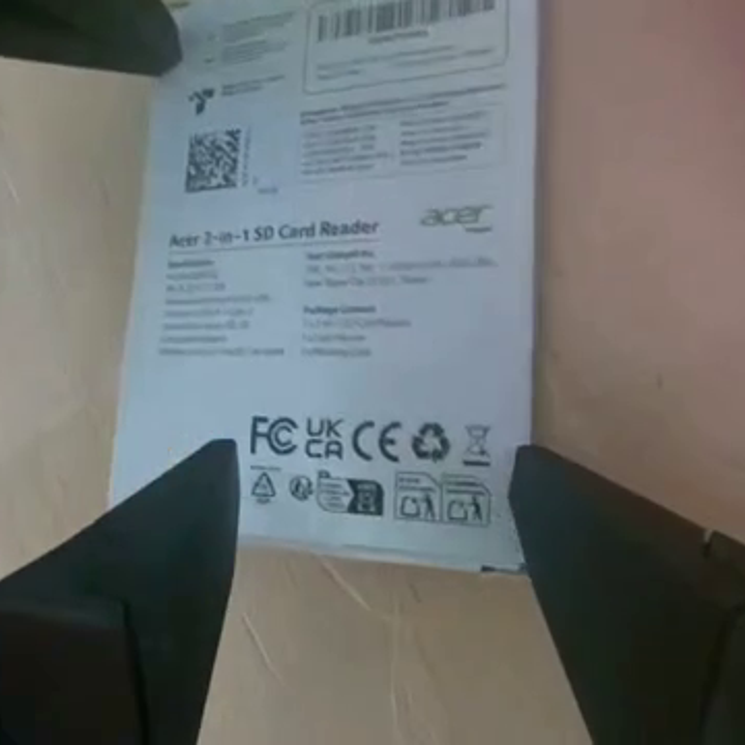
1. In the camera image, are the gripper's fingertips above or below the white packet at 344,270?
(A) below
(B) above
(A) below
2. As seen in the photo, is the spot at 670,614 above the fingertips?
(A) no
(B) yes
(A) no
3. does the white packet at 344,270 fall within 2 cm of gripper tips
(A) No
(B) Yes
(A) No
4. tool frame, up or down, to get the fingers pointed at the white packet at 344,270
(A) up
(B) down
(A) up
